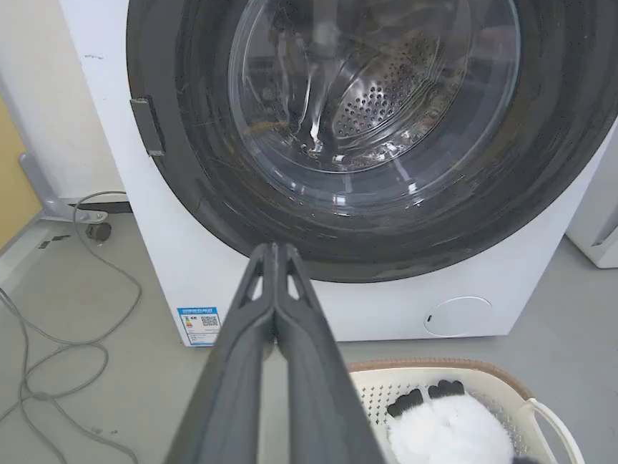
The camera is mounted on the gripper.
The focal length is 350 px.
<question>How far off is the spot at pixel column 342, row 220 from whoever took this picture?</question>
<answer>About 458 mm from the camera.</answer>
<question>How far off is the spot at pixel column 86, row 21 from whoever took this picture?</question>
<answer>About 319 mm from the camera.</answer>
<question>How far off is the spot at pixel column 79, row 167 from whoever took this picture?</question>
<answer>About 968 mm from the camera.</answer>
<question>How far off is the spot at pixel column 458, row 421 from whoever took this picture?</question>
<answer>About 439 mm from the camera.</answer>
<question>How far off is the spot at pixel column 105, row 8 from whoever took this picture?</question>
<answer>About 315 mm from the camera.</answer>
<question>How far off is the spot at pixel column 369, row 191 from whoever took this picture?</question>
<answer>About 478 mm from the camera.</answer>
